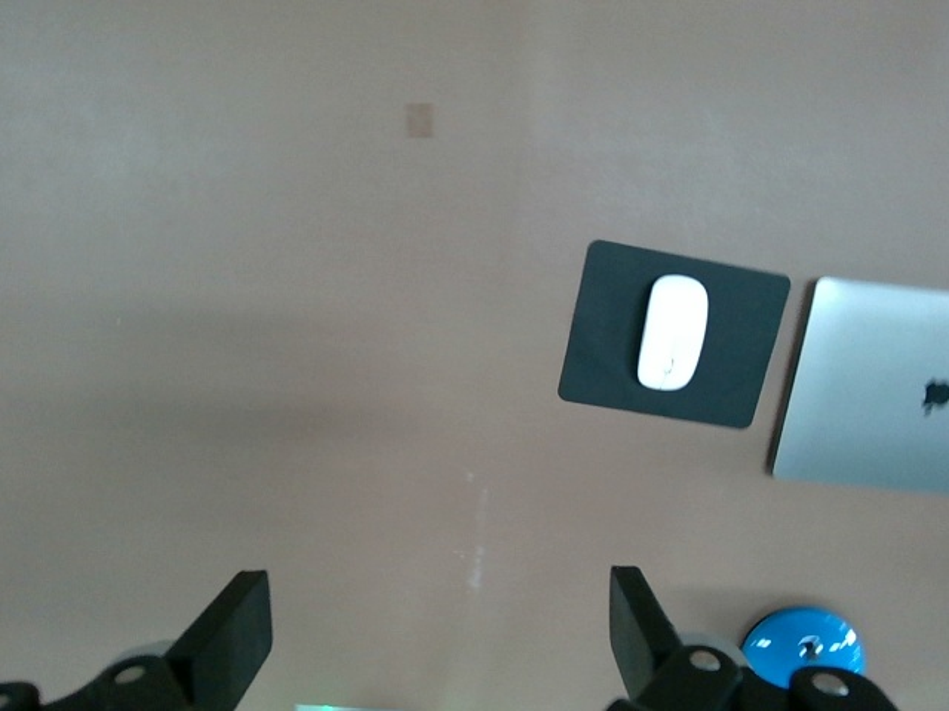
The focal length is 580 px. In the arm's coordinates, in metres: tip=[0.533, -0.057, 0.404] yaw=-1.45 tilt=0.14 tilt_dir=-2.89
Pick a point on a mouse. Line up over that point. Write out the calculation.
Mouse: pixel (673, 332)
Where the gripper would land: (460, 329)
Gap right in the image: about 0.205 m
Gap up in the image: about -0.005 m
Image right, in the arm's axes = (cos(yaw), sin(yaw)) = (cos(-1.45), sin(-1.45)) = (0.121, -0.993)
Image up, in the arm's axes = (-sin(yaw), cos(yaw)) = (0.993, 0.121)
Move = gap right * image right + gap up * image up = 0.205 * (0.121, -0.993) + (-0.005) * (0.993, 0.121) = (0.020, -0.204) m
Goal = tip + move = (0.533, -0.057) + (0.020, -0.204) = (0.553, -0.261) m
Distance to move = sqrt(0.020^2 + (-0.204)^2) = 0.205 m
Lined up before the move (within 0.02 m)? 0.205 >= 0.02, so no
